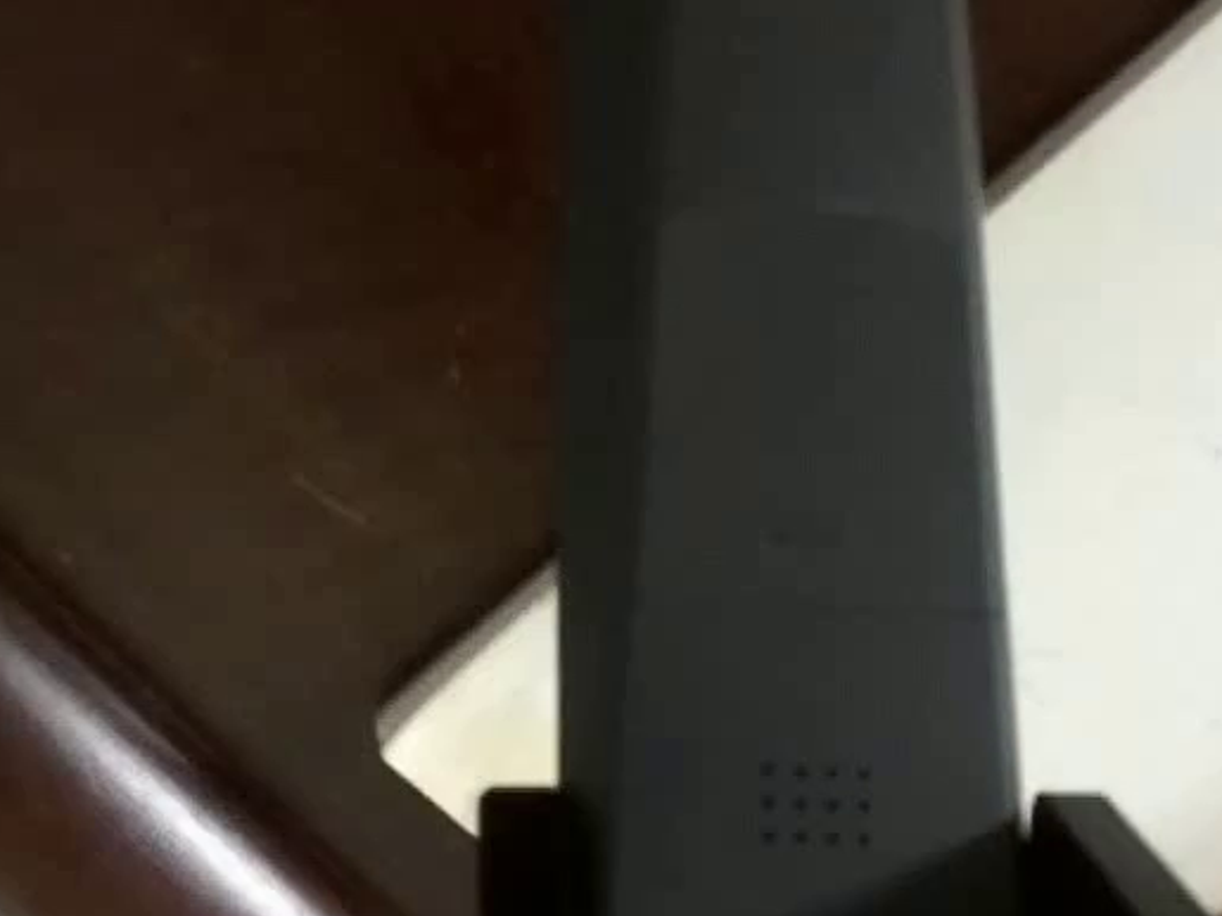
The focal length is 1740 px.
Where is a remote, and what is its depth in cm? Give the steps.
Pixel: (812, 421)
Endpoints: (560, 563), (1001, 533)
Size in the image = sqrt((1001 - 560)^2 + (563 - 533)^2) = 442 px
Physical size ≈ 4.2 cm
Depth = focal length * physical size / size in the image = 1740 * 4.2 / 442 = 16.5 cm
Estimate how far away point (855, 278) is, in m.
0.167
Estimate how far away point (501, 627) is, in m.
0.280
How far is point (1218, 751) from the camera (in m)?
0.288
